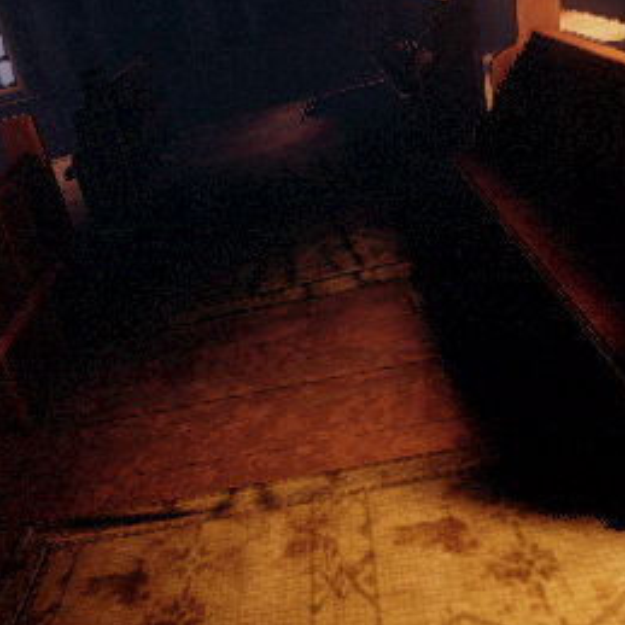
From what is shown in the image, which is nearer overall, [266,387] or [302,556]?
[302,556]

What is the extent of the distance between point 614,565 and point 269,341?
2254 mm

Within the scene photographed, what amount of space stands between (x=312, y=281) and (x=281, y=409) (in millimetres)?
1337

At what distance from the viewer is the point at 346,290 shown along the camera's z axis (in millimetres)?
4544

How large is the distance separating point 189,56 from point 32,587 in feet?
28.3

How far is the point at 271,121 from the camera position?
9.50 metres

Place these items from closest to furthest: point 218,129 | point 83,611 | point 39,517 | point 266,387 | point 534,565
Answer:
point 534,565 → point 83,611 → point 39,517 → point 266,387 → point 218,129

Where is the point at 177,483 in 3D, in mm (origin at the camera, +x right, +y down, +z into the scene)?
(-575, 722, 3178)

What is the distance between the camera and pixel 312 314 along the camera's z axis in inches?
172

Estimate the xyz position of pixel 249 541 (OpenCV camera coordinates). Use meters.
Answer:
(-0.23, 0.82, 2.72)

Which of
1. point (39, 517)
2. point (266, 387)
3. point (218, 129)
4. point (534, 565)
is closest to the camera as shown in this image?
point (534, 565)

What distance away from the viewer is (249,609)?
243 centimetres

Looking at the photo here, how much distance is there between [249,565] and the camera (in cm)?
261

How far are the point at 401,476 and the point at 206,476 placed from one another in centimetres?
83

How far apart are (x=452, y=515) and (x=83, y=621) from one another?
4.28ft

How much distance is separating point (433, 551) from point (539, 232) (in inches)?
61.3

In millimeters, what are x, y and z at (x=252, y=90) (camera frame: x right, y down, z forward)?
(-840, -2933, 10340)

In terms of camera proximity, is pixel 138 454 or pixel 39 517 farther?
pixel 138 454

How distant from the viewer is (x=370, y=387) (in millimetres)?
3567

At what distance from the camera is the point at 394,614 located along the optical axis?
7.59ft

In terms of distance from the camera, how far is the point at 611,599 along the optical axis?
2.22 metres

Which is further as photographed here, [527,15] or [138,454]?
[527,15]

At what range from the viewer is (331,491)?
2.90m
